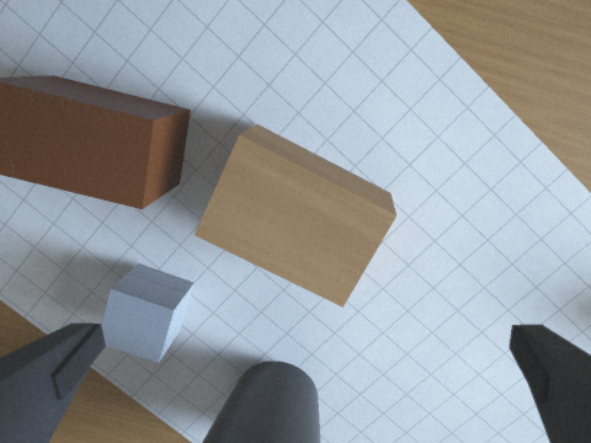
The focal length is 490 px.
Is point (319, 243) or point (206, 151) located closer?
point (319, 243)

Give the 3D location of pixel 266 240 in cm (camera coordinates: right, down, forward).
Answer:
(-1.2, 0.8, 21.5)

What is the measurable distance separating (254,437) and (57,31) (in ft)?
0.670

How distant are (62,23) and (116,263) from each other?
12.0 cm

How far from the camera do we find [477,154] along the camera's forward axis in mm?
230

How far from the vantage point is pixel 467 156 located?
231 mm

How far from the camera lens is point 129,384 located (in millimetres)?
295

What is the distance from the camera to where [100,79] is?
241mm

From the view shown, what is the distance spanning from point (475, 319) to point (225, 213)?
0.473 ft

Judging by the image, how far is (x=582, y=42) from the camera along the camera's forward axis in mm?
211

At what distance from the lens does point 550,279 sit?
9.64 inches

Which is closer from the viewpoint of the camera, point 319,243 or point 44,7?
point 319,243

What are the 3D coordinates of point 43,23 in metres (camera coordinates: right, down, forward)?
(-0.116, -0.091, 0.237)

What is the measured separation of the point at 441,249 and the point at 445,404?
95 mm

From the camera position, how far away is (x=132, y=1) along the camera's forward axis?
22.9cm

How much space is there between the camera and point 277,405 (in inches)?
9.31
